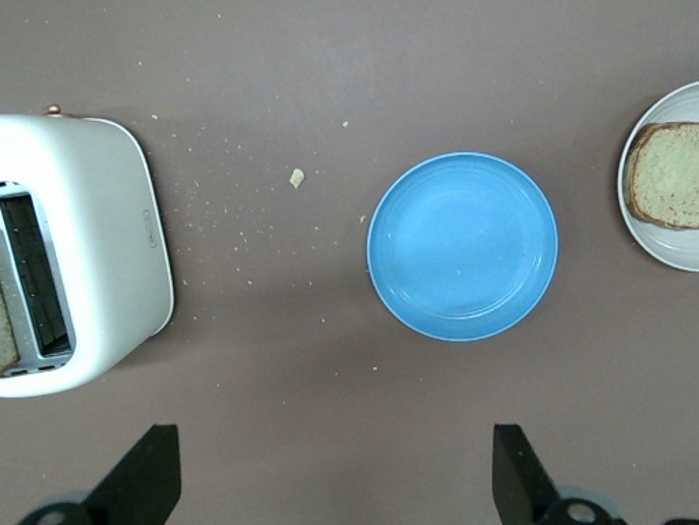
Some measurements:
Which direction of camera yaw, left or right, would take the toaster farther from the middle of the image? right
Before grasping, the arm should get the toaster into the image centre. Should the camera yaw left or right? left
To slide the blue plate at x=463, y=243 away from the centre of the photo, which side of it should I push, right or left? left
